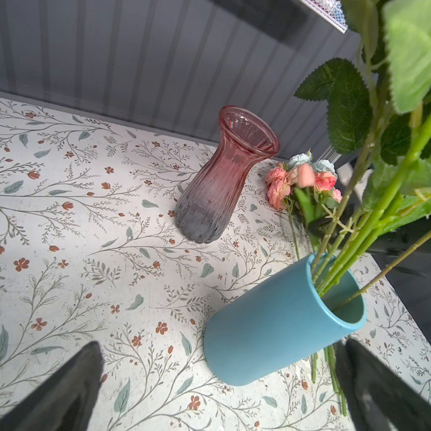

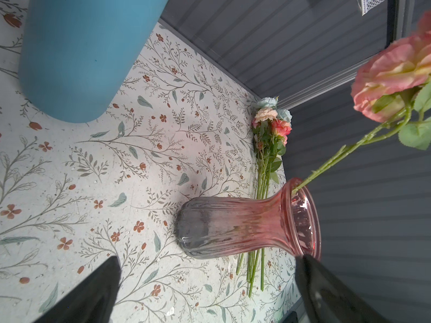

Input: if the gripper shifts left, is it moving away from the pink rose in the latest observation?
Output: Yes.
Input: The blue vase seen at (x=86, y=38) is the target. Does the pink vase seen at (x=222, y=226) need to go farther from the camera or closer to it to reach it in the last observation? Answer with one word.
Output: Closer.
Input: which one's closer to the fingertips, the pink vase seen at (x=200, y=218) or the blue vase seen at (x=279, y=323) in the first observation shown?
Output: The blue vase.
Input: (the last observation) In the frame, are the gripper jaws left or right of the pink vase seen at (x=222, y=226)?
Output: Left.
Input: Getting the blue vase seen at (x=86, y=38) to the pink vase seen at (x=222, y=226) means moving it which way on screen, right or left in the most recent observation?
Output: Right.
